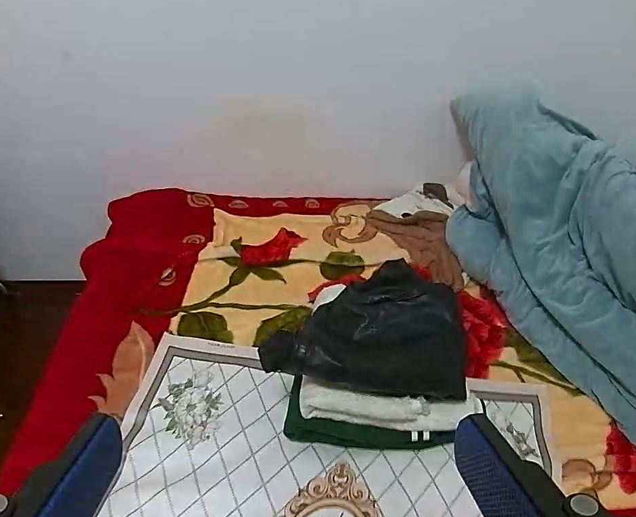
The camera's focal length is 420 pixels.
Query: Which is closer to the camera if you compare point column 364, row 255 and point column 78, row 326? Tell me briefly.
Result: Point column 78, row 326.
Query: Compare point column 186, row 353 with point column 316, row 202: which one is closer to the camera? Answer in a sentence.
Result: Point column 186, row 353 is nearer the lens.
Query: Which is nearer to us in this shot, point column 88, row 29 or point column 432, row 451? Tell me briefly.
Result: Point column 432, row 451.
Query: Find the depth of point column 135, row 314. In centimeters, please. Answer in a sentence.
Result: That's 94.7 cm.
Query: Tell me the distance between point column 186, row 353 and point column 135, row 314. In centimeters, please. Tell me briefly.
Result: Estimated: 19.4 cm.
Query: I'd like to know the distance between point column 88, row 29 and point column 316, row 202. In centimeters, please. Tell me briefly.
Result: Around 93.9 cm.
Query: What is the Euclidean distance between point column 432, row 451 and point column 364, row 255? In centimeters, please. Tell me briefly.
Result: Roughly 60.2 cm in a straight line.
